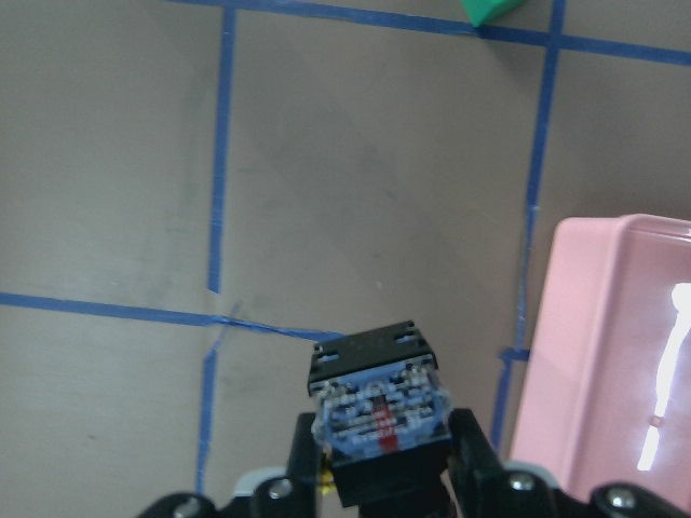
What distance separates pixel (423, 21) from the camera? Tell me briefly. Roughly 35.8 cm from the viewpoint.
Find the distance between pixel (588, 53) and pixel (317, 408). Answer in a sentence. It's about 35.0 cm.
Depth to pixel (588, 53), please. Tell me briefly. Somewhere near 36.3 cm.
